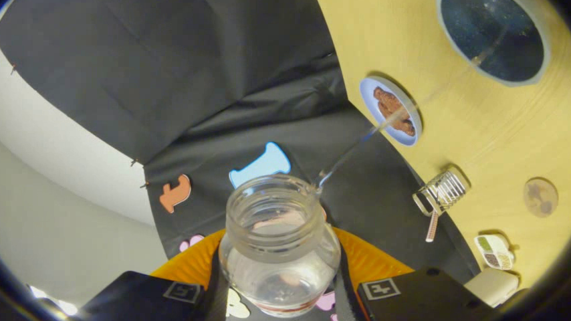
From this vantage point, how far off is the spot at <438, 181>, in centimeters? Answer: 37.9 centimeters.
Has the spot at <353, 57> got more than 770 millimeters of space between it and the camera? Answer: No.
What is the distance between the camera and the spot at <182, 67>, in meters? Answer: 0.827 meters.
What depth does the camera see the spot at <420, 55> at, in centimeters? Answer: 27.0 centimeters.
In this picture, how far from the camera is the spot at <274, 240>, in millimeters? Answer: 95 millimeters.
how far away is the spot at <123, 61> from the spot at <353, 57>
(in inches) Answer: 36.5 inches.
